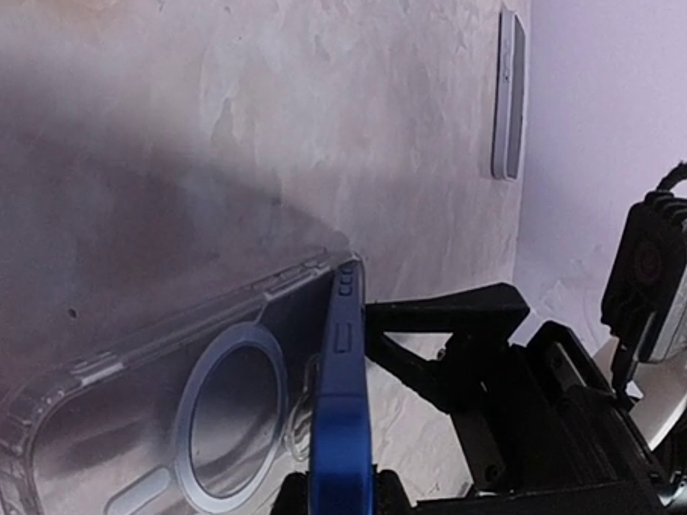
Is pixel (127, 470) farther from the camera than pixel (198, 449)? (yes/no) No.
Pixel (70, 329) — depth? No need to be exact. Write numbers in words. Ten centimetres.
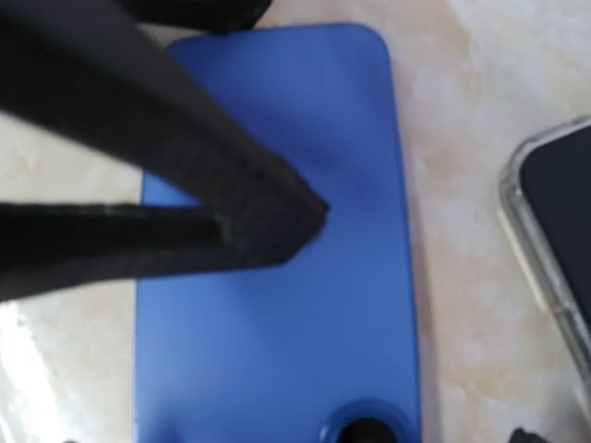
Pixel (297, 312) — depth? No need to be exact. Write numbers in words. Eleven centimetres.
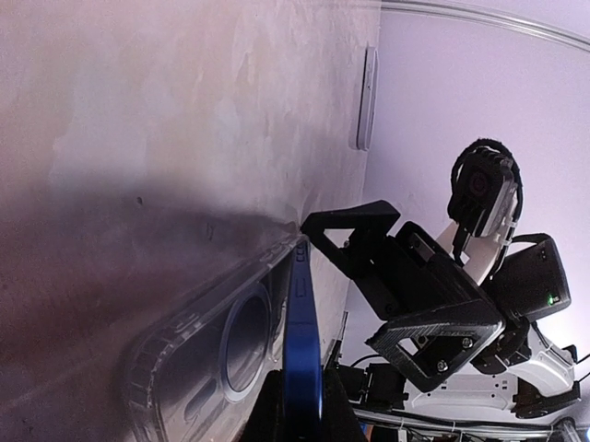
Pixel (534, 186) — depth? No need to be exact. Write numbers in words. Fifty-eight centimetres.
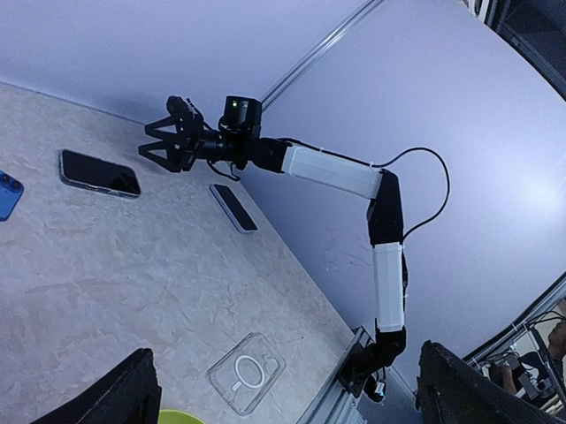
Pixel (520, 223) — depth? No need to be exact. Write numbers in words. Sixty-eight centimetres.
